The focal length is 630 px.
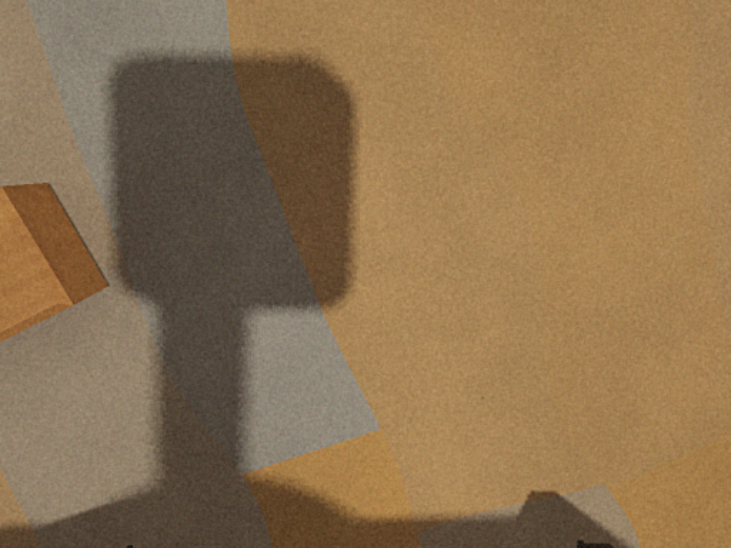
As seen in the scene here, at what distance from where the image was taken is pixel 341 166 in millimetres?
120

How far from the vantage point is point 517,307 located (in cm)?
12.6

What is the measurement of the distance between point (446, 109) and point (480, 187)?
0.053ft

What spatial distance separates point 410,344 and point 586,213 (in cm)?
4.3

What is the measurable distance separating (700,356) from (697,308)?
1.0 centimetres

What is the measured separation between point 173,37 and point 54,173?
1.32 inches

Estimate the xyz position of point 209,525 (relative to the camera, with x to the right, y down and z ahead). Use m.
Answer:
(-0.033, 0.053, 0.132)

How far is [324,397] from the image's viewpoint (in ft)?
0.419

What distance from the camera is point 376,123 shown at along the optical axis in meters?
0.118

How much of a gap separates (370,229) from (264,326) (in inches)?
1.12

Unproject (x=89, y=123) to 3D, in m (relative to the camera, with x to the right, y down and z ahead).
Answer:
(-0.051, -0.028, 0.117)

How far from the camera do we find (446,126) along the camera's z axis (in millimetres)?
119

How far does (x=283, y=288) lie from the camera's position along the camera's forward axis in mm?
123

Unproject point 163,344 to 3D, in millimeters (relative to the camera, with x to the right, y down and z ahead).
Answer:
(-40, 14, 124)

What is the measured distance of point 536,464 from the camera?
0.132 metres

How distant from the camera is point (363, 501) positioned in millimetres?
132

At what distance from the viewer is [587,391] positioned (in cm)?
12.9

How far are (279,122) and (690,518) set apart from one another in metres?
0.119
